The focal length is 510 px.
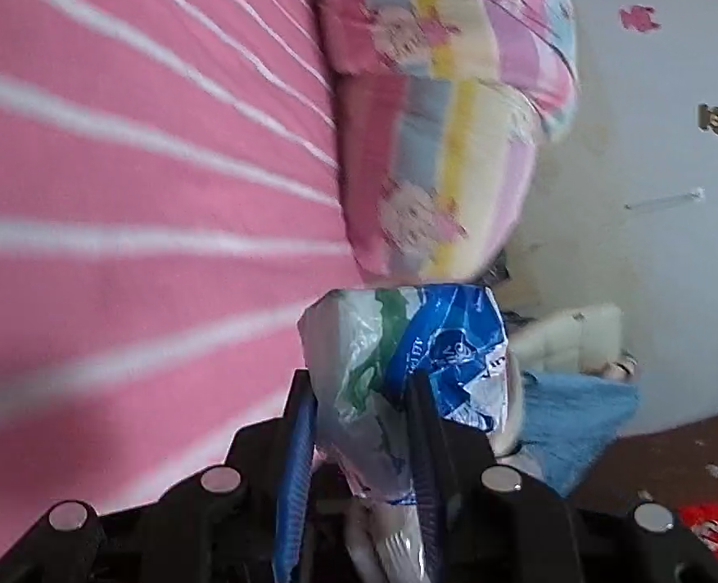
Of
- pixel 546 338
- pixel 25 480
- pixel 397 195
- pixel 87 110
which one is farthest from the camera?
pixel 546 338

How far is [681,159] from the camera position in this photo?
5.482 feet

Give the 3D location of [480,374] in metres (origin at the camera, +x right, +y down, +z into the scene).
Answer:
(0.032, 0.022, 0.131)

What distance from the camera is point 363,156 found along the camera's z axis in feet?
2.412

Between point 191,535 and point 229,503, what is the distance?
0.011 metres

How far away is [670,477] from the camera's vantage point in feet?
4.602

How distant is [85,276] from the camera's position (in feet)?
0.710

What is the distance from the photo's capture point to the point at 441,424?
10.1 centimetres

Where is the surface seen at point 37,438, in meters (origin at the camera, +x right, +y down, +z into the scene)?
(-0.129, 0.061, 0.168)

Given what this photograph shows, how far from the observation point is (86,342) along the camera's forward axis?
0.209m

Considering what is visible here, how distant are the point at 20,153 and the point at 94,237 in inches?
2.35

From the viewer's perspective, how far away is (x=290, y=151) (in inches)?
21.48

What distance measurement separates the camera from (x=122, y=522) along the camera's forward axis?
76 mm

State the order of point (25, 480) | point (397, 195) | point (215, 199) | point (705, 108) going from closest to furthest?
1. point (25, 480)
2. point (215, 199)
3. point (397, 195)
4. point (705, 108)

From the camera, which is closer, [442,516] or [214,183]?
[442,516]

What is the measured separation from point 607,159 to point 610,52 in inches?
18.01

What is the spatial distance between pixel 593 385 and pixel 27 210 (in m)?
1.418

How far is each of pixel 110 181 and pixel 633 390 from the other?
1536 mm

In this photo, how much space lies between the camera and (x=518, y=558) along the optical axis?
65 mm

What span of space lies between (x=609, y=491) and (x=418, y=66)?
4.873 feet

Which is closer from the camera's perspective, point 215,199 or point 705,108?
point 215,199

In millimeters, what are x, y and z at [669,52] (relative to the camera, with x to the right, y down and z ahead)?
(1290, -968, 1630)

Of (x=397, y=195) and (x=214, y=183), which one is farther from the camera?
(x=397, y=195)
